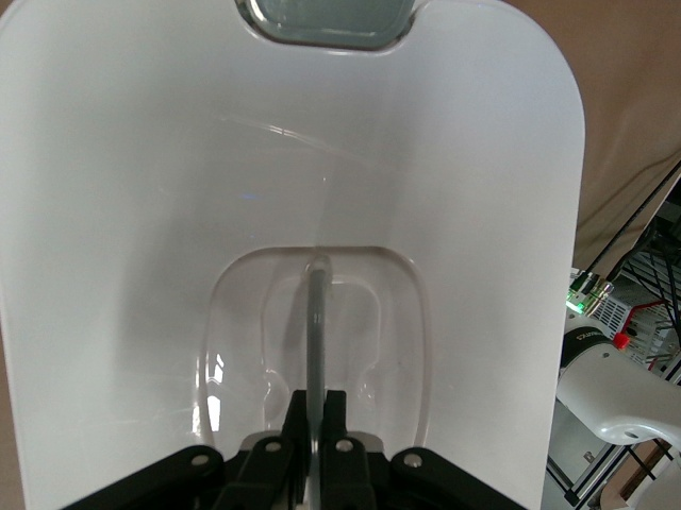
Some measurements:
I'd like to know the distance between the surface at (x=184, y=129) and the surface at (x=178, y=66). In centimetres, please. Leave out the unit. 2.4
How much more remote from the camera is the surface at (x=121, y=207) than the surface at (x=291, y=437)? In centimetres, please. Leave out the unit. 4.9
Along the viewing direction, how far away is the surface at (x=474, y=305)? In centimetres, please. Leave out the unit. 20.9
